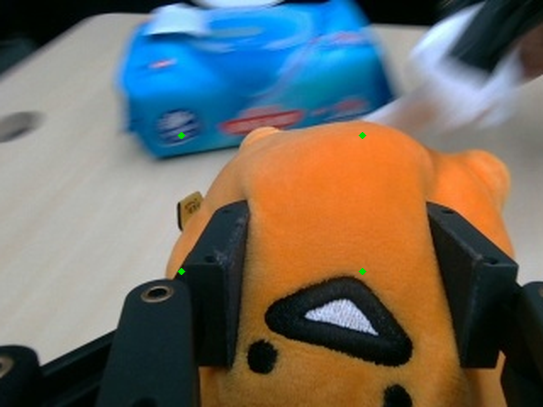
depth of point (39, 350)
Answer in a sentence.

That's 8.4 inches.

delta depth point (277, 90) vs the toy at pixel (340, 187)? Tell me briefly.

Approximately 6.8 inches.

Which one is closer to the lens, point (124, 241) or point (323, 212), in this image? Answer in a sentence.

Point (323, 212) is closer.

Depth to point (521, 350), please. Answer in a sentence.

That's 2.5 inches.

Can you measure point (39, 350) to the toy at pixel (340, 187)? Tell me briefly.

~8.1 inches

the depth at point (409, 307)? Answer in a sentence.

Point (409, 307) sits about 3.2 inches away.

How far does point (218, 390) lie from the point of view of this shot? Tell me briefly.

3.1 inches from the camera.

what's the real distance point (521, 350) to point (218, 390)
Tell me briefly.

Approximately 2.4 inches.

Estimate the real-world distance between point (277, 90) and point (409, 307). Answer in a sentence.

My estimate is 8.4 inches.

